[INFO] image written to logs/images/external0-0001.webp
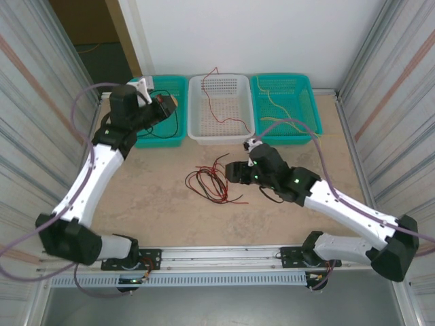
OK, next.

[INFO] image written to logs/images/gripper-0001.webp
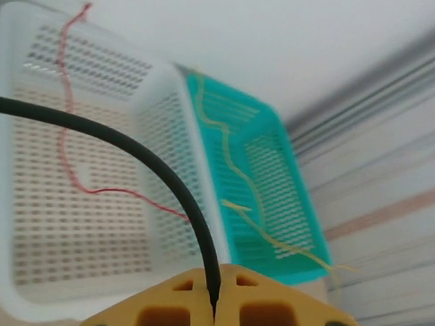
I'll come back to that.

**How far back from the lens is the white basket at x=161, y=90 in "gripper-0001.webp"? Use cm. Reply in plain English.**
Approximately 55.2cm.

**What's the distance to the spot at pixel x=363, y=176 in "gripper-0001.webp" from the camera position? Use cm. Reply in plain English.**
About 82.3cm.

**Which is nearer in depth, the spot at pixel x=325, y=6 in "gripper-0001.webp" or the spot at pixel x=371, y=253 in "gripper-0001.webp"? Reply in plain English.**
I'd say the spot at pixel x=325, y=6 in "gripper-0001.webp".

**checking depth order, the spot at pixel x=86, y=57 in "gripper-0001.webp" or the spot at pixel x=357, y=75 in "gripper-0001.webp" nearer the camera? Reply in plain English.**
The spot at pixel x=86, y=57 in "gripper-0001.webp" is closer.

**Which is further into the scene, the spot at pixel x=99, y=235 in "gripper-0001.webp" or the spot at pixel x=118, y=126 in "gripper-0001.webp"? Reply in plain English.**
The spot at pixel x=118, y=126 in "gripper-0001.webp" is farther.

